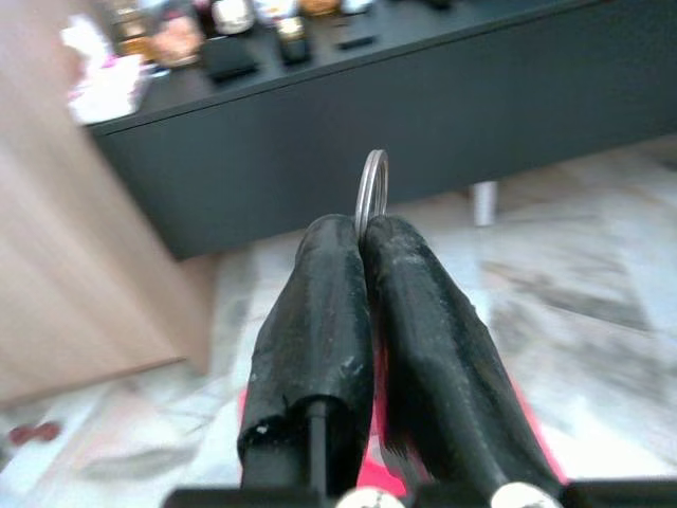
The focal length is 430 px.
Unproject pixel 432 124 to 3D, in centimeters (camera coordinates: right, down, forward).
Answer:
(19.3, -25.3, 85.6)

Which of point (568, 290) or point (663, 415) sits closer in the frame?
point (663, 415)

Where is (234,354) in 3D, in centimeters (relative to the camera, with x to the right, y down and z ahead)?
(-25.1, 25.6, 103.8)

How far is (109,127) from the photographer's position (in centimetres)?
76.1

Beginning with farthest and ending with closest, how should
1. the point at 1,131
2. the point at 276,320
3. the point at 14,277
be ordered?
the point at 14,277, the point at 1,131, the point at 276,320

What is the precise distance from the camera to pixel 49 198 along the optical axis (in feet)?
2.106

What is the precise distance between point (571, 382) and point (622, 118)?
0.569 meters

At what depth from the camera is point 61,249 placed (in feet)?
2.329

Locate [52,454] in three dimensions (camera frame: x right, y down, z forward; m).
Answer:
(-0.632, 0.456, 0.942)

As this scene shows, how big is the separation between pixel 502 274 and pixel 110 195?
893 mm

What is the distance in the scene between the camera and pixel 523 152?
36.42 inches

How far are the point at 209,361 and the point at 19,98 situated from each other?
663 mm

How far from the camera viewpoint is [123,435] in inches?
37.01

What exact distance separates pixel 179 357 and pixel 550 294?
861mm

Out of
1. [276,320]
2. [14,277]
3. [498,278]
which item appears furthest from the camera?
[498,278]

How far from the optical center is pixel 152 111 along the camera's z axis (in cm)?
76.0

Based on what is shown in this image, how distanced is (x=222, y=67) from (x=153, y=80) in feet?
0.553

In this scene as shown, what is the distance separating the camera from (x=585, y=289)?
0.970 meters

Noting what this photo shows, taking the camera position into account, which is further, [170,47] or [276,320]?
[170,47]

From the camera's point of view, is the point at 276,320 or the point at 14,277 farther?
the point at 14,277

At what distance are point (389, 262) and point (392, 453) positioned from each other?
31mm

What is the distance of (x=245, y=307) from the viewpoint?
3.748 ft

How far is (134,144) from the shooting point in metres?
0.792
